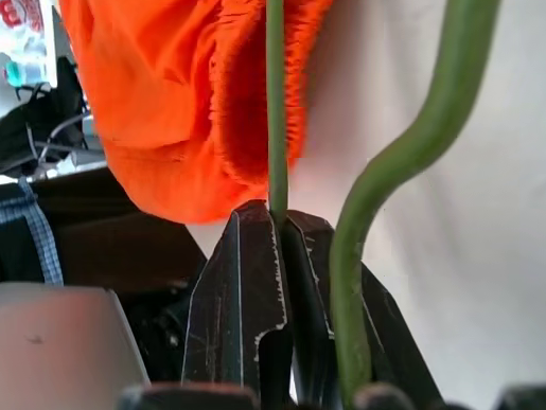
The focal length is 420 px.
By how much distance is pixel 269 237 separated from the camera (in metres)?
0.072

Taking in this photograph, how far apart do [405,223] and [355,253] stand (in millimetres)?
73

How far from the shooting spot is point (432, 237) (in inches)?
4.87

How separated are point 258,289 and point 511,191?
0.253ft

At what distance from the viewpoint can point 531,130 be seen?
0.101m

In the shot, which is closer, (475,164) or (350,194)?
(350,194)

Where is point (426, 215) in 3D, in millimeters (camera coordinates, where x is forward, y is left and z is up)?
(124, -44, -3)

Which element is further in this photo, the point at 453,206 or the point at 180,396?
the point at 453,206

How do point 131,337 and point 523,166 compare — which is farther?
point 131,337

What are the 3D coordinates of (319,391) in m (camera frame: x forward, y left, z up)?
(0.062, -0.007, -0.027)

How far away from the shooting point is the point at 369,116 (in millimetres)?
129

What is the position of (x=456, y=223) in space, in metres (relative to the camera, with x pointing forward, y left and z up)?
(0.117, -0.050, -0.005)

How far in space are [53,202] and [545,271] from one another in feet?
2.648

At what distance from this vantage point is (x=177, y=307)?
1.156ft

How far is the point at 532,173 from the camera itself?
10.2cm

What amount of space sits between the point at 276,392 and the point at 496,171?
0.268ft

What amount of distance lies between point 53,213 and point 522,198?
786mm

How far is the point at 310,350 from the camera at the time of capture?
0.204ft

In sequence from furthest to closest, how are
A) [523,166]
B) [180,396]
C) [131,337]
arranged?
1. [131,337]
2. [523,166]
3. [180,396]

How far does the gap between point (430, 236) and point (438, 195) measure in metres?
0.013

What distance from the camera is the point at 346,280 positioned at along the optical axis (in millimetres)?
62

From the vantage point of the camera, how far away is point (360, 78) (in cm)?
12.7

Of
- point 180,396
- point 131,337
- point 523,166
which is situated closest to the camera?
point 180,396
